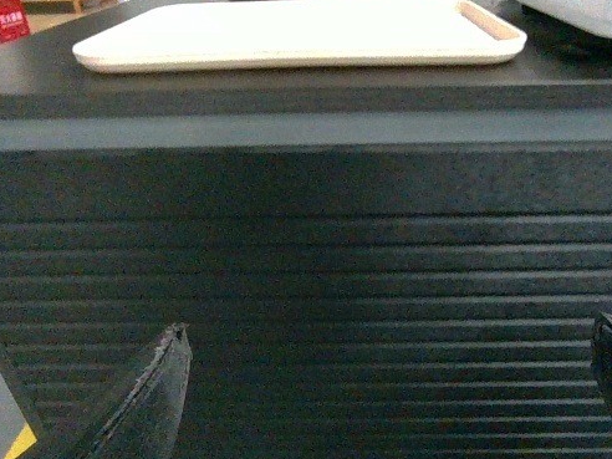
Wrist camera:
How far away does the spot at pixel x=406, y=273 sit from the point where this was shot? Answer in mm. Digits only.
345
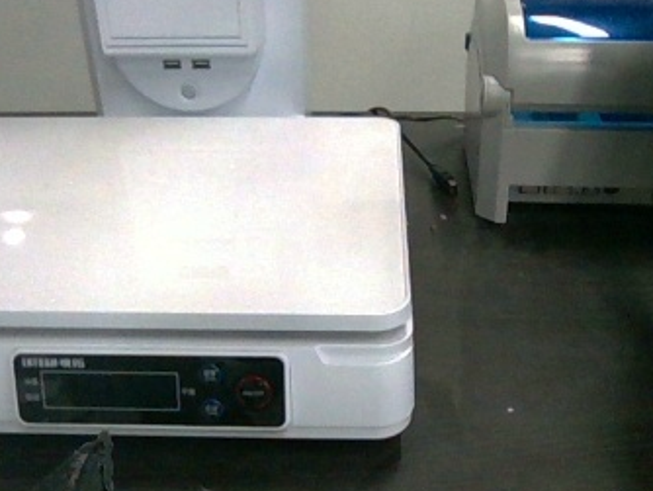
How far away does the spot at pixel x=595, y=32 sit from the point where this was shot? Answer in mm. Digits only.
581
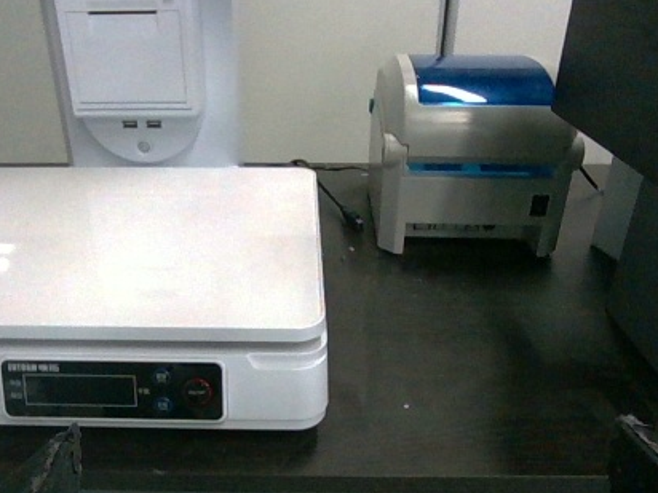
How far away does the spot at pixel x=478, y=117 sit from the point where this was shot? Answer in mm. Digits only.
600
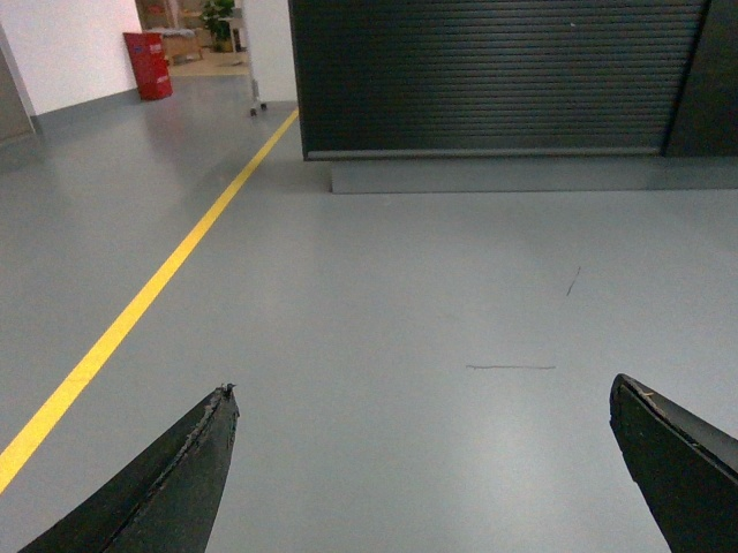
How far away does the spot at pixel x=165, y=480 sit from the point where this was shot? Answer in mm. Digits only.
73
